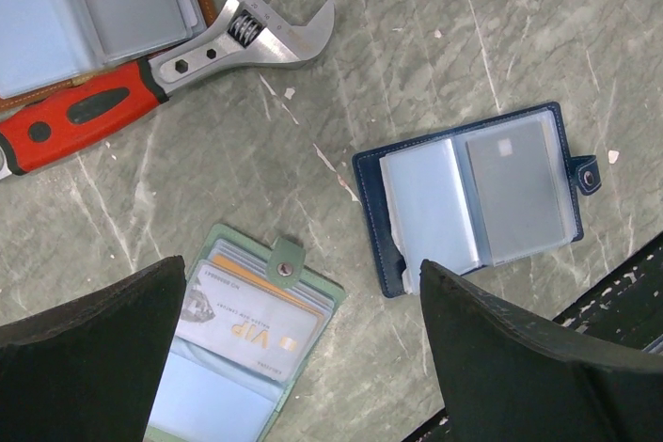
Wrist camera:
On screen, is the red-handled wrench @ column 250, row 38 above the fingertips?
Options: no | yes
yes

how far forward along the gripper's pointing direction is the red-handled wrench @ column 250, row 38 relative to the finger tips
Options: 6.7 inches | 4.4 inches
6.7 inches

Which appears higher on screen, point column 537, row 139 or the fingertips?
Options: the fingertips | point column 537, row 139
point column 537, row 139

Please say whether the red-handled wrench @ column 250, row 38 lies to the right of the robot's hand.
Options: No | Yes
No

